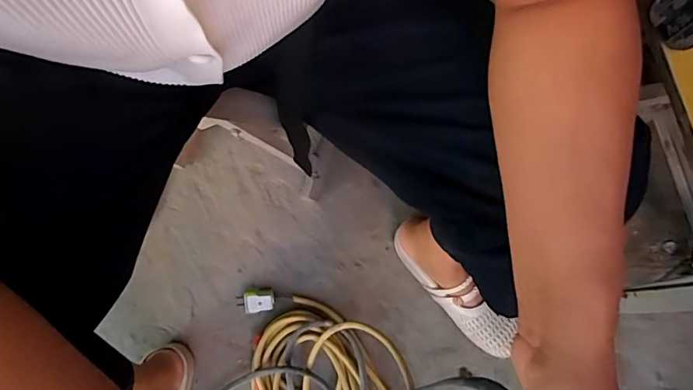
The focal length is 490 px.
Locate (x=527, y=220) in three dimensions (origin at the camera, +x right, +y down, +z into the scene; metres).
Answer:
(0.103, 0.014, 0.279)

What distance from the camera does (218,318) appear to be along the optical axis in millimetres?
782

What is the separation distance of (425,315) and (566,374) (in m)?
0.545

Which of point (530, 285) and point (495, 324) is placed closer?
point (530, 285)

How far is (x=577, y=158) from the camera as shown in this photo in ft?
0.867

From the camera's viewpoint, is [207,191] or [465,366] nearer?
[465,366]

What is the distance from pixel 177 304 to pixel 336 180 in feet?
1.081

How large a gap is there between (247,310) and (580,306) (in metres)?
0.597

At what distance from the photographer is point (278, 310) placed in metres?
0.769

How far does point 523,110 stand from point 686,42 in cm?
21.0

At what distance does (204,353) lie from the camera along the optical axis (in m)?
0.767

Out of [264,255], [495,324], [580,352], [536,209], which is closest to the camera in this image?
[580,352]

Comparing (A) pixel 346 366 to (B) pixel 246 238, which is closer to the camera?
(A) pixel 346 366

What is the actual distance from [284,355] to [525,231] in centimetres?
54.1

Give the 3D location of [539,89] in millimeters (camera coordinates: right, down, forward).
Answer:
(108, -59, 272)

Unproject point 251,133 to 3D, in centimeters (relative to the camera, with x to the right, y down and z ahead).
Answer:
(-13.9, -9.0, 71.1)

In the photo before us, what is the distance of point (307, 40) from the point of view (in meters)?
0.423

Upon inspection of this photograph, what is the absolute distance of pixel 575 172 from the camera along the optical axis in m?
0.264

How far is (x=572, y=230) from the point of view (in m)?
0.262

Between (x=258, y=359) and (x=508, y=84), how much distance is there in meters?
0.586

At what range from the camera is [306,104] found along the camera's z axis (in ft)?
1.483

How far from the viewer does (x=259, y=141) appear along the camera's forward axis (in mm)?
723

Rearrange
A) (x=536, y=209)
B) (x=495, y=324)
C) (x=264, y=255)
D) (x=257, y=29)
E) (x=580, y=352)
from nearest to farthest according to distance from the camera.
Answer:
(x=580, y=352) → (x=536, y=209) → (x=257, y=29) → (x=495, y=324) → (x=264, y=255)
